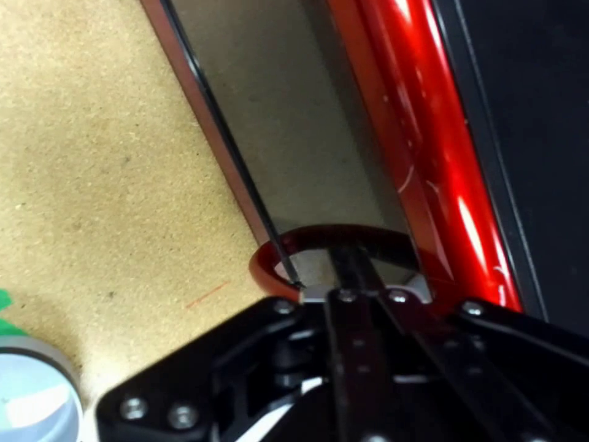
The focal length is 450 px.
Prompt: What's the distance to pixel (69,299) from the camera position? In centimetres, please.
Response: 39.1 centimetres

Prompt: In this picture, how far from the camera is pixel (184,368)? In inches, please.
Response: 3.7 inches

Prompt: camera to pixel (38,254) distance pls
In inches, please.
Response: 14.8 inches

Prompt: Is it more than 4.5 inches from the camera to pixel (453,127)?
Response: Yes

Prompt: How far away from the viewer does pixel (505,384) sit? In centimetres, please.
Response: 8.7 centimetres

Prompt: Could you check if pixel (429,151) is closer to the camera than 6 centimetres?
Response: No

